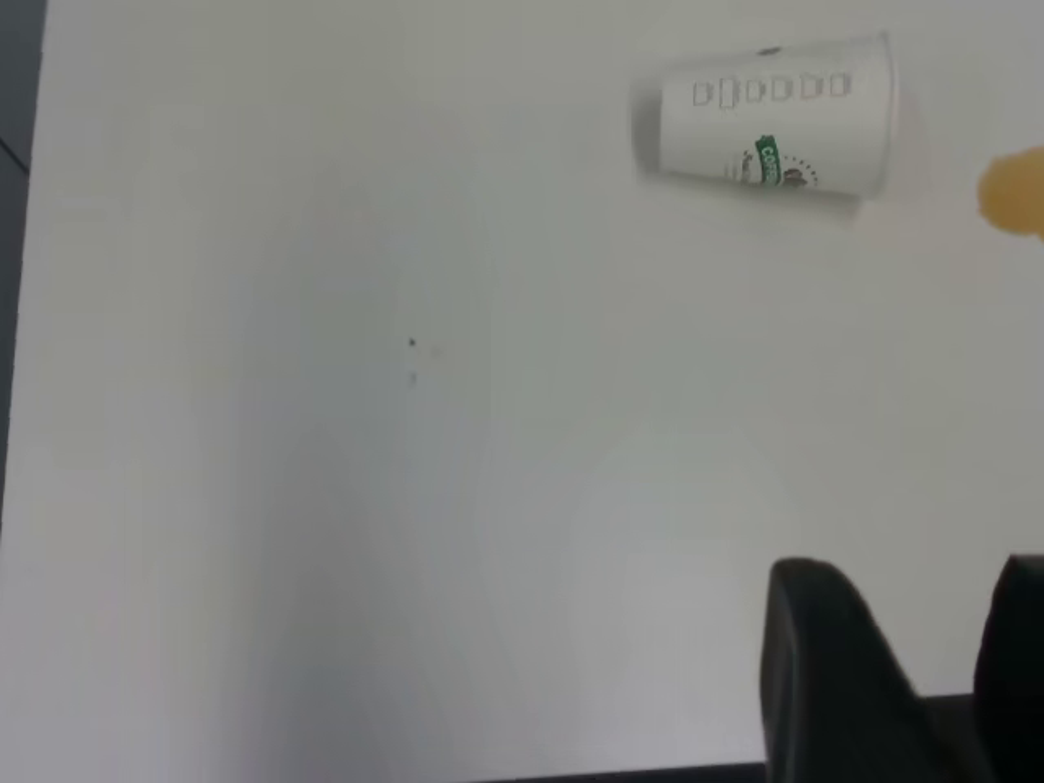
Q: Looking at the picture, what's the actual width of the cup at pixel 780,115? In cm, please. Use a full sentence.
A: The breadth of the cup at pixel 780,115 is about 7.4 cm.
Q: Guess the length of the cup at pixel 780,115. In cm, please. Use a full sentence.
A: The maximum extent of the cup at pixel 780,115 is roughly 12.3 cm.
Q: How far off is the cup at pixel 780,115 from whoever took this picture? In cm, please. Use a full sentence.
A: As far as I can tell, the cup at pixel 780,115 is 53.3 cm from the camera.
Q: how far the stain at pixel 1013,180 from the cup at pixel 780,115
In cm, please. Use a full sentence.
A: The segment joining the stain at pixel 1013,180 and the cup at pixel 780,115 has a length of 16.1 cm.
